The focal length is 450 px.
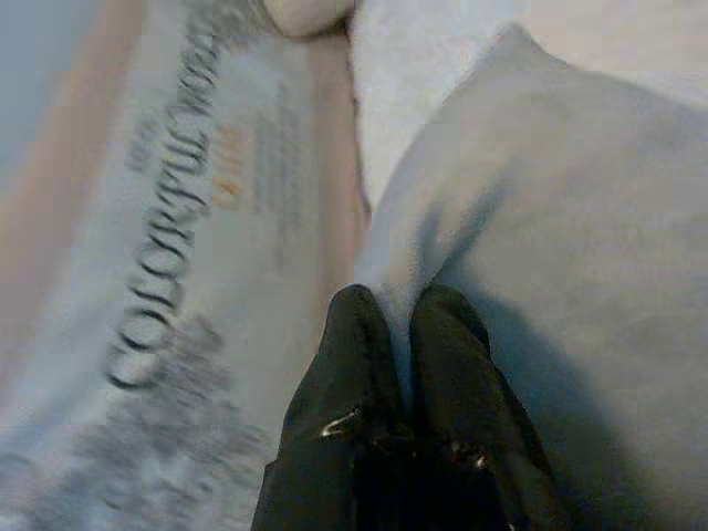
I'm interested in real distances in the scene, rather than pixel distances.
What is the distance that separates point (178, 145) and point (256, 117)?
142mm

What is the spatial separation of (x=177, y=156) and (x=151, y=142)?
41 millimetres

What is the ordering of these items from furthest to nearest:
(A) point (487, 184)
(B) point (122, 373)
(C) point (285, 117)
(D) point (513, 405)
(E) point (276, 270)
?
(C) point (285, 117), (E) point (276, 270), (B) point (122, 373), (A) point (487, 184), (D) point (513, 405)

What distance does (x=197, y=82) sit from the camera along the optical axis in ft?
2.339

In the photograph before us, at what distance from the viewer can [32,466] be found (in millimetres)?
416

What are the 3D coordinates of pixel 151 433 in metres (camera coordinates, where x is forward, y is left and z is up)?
(0.456, 0.208, -0.174)

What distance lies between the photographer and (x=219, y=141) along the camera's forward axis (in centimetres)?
66.6

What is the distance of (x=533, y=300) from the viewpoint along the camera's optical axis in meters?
0.103

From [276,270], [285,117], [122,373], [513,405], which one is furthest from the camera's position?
[285,117]

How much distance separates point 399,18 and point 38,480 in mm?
801

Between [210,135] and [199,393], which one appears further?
[210,135]

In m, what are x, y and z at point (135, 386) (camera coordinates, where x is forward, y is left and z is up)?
(0.471, 0.231, -0.130)

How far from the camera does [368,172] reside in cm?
71.5

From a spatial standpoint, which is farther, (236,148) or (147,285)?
(236,148)

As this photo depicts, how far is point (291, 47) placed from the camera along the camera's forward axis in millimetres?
848

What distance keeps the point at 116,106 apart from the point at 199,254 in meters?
0.267

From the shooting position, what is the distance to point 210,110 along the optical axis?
2.269ft

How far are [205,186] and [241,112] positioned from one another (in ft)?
0.558

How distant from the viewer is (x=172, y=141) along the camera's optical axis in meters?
0.634

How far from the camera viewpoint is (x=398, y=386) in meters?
0.071

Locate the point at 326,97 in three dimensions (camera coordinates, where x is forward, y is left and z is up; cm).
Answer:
(80.6, 5.1, 29.7)

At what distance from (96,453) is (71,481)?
2.9cm

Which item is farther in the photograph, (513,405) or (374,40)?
(374,40)
